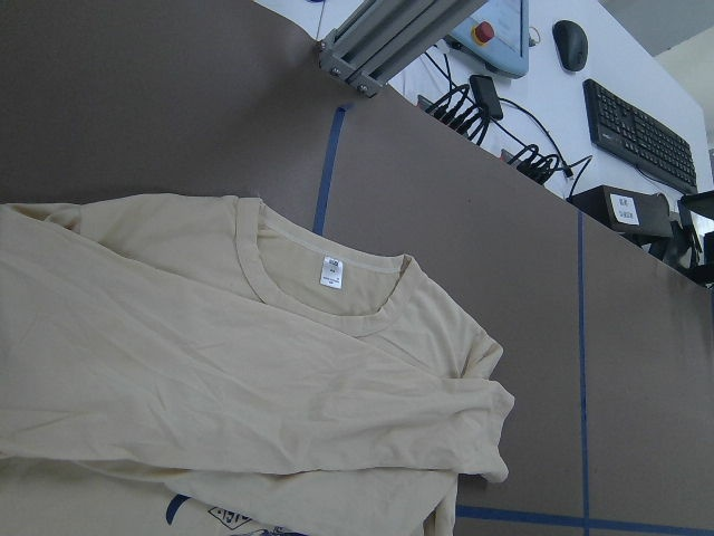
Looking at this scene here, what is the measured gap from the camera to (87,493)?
1.020 ft

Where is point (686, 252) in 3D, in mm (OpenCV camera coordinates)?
(688, -38, 1081)

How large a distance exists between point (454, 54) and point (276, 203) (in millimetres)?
512

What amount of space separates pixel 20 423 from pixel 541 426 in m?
0.49

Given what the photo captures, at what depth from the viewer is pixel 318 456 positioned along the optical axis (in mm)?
404

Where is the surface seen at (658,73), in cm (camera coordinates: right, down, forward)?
(78.0, -51.3, 133.9)

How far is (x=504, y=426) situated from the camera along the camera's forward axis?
0.55 meters

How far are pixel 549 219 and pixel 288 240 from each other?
0.40 metres

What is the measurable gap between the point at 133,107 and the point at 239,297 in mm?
160

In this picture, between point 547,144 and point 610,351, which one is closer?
point 610,351

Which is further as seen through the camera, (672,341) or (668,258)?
(668,258)

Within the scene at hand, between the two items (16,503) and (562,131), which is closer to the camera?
(16,503)

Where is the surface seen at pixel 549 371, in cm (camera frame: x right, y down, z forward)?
(22.5, 11.7, 60.7)

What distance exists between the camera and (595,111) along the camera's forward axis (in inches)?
40.45

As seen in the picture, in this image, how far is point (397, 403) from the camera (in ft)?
1.52

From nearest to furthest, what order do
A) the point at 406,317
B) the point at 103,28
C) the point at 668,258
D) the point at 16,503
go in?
the point at 16,503 < the point at 103,28 < the point at 406,317 < the point at 668,258

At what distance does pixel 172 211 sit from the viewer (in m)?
0.38

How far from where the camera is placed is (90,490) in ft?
1.02

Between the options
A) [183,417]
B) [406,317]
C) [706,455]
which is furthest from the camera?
[706,455]

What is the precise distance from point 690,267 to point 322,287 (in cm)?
96.3

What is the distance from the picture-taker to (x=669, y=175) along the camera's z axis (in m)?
1.17

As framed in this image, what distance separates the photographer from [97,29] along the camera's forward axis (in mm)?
379

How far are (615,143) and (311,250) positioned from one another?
0.85m
